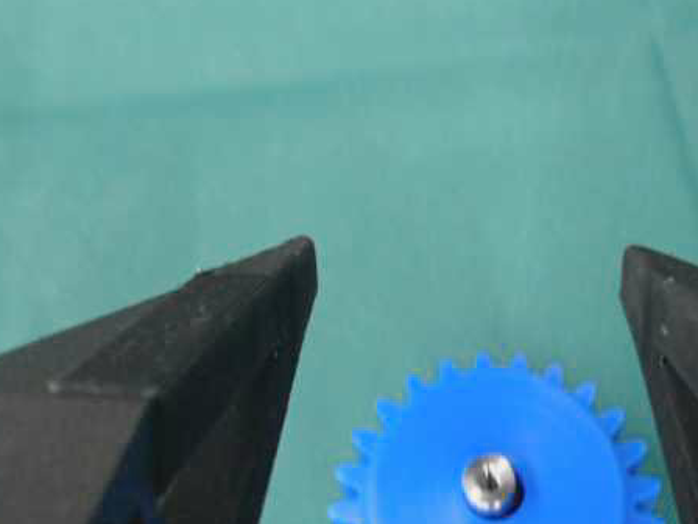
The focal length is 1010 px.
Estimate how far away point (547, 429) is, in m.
0.233
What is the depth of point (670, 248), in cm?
31.0
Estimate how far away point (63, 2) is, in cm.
37.1
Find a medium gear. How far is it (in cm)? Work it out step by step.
Location: (423, 484)
Opposite edges: (360, 459), (641, 459)
Size in pixels = 641 - 360 = 281 px
True size ≈ 6.7 cm
Depth = focal length × true size / size in pixels = 1010 × 6.7 / 281 = 24.1 cm
